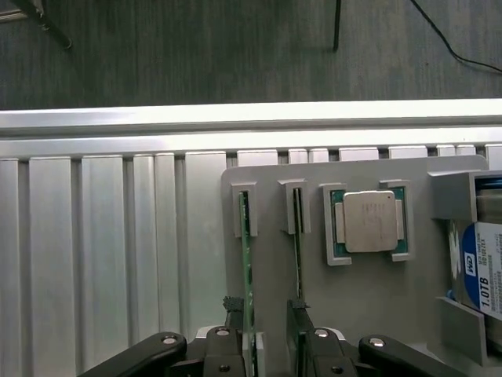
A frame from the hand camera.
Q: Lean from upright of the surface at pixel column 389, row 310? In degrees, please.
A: 88
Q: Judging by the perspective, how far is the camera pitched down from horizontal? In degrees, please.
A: 87
